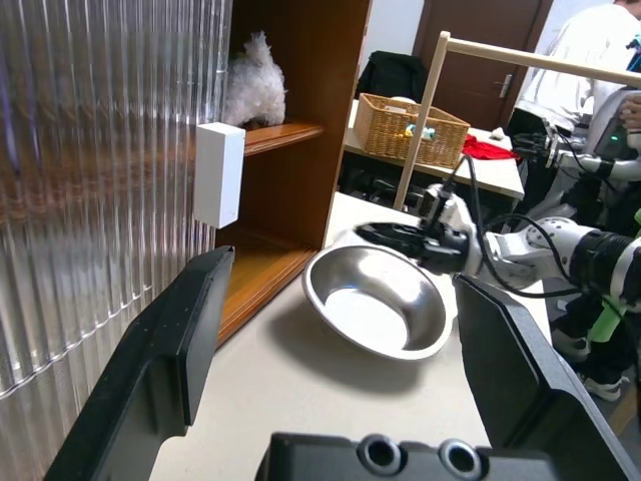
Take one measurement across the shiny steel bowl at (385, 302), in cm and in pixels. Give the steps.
True size ~ 15.0 cm
Opposite edges: (310, 261), (447, 337)
Size in the image = sqrt((447 - 310)**2 + (337 - 261)**2) = 157 px
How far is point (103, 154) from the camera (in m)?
0.16
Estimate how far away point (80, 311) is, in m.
0.17
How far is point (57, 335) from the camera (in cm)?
16.6
